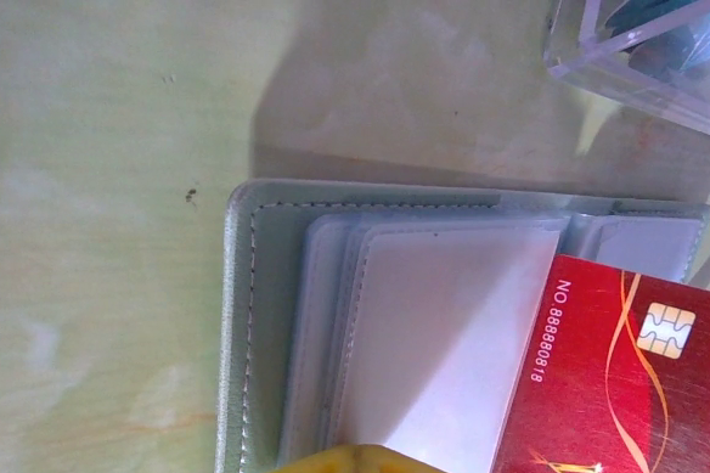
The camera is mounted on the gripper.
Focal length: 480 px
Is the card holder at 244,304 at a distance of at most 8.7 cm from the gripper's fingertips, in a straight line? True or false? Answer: True.
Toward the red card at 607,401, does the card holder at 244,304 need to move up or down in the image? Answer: down
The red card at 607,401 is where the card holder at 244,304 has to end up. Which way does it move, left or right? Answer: right
